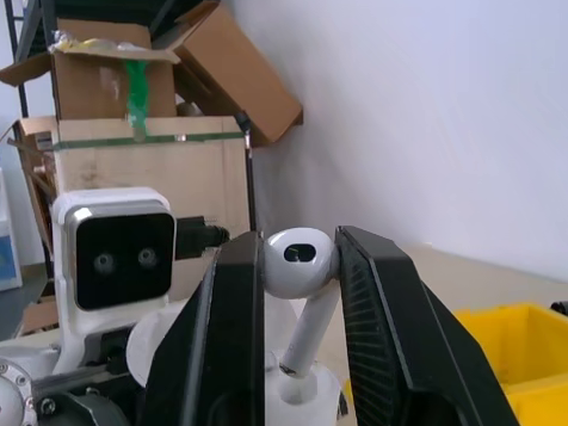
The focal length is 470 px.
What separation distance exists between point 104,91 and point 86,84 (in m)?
0.037

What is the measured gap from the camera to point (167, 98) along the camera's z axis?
103.5 cm

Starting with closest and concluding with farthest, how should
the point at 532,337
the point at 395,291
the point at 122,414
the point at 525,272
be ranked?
the point at 395,291, the point at 122,414, the point at 532,337, the point at 525,272

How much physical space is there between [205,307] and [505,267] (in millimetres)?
817

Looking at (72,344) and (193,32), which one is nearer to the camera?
(72,344)

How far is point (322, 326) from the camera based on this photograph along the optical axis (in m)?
0.109

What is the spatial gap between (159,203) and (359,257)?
0.137 m

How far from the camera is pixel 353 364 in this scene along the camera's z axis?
0.249 ft

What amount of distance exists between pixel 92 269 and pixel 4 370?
0.099 meters

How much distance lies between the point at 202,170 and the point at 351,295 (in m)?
0.978

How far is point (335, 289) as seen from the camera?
100 mm

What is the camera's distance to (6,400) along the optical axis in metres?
0.231

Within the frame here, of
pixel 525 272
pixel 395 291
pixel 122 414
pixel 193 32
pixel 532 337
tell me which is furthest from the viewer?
pixel 193 32

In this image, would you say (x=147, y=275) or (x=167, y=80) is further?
(x=167, y=80)

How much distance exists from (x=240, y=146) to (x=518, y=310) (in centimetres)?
76.2

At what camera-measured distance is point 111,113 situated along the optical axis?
99.6 centimetres

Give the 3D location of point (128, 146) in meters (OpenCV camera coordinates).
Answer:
(-0.319, -0.137, 0.960)

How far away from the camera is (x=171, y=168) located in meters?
1.002

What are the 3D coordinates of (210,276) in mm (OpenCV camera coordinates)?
(-12, 10, 75)

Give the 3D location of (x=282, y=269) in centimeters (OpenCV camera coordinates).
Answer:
(0.0, 1.1, 9.5)

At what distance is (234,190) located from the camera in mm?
1075

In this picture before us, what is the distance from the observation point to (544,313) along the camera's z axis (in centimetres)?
40.7

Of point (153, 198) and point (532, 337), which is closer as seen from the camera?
point (153, 198)
